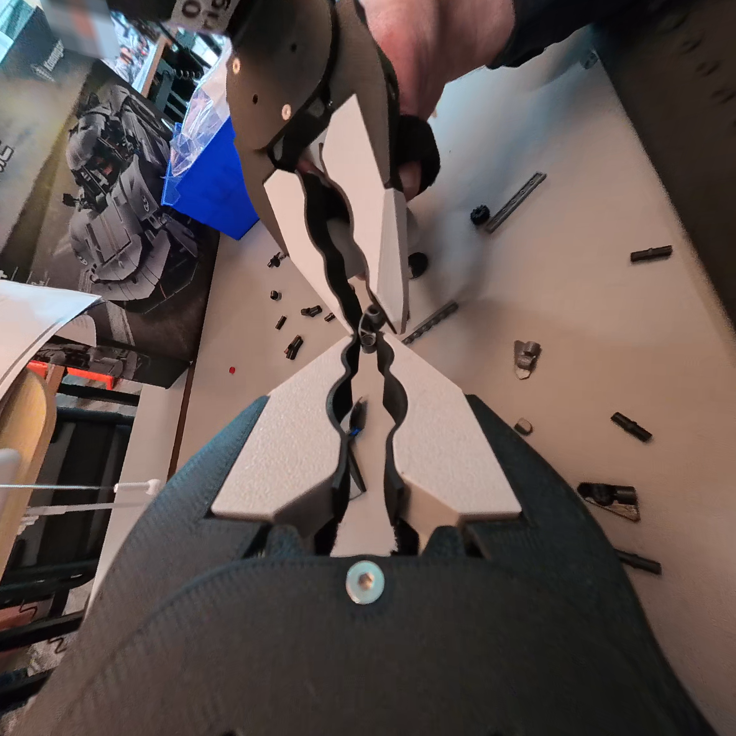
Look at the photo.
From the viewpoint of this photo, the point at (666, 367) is 14.9 centimetres away.
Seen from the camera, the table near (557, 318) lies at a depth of 18.4 centimetres.
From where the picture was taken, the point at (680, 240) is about 16.0 centimetres away.
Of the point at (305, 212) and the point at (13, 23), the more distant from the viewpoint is the point at (13, 23).
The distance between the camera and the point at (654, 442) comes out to 14.4 centimetres.
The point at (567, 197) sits 20.0 centimetres from the camera.
